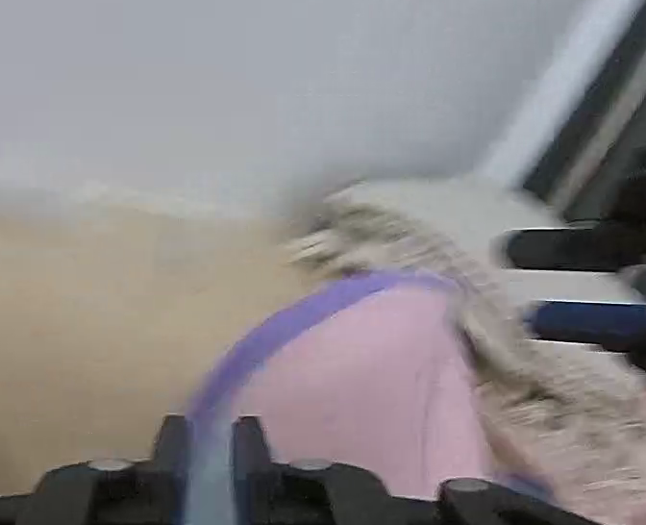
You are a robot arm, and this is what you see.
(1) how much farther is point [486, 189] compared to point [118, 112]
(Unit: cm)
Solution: approx. 30.0 centimeters
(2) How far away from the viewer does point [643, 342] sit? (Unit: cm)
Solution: approx. 25.4 centimeters
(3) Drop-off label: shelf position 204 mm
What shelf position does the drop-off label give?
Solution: 204 mm
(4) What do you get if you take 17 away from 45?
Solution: 28
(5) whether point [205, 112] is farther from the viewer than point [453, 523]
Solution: yes
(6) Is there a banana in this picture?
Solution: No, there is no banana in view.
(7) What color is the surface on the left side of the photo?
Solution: Beige or tan
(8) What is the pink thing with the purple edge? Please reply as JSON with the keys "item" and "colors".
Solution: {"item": "piece of cloth", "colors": ["pink", "purple"]}
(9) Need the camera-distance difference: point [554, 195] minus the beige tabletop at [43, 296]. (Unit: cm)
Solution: approx. 64.9 centimeters
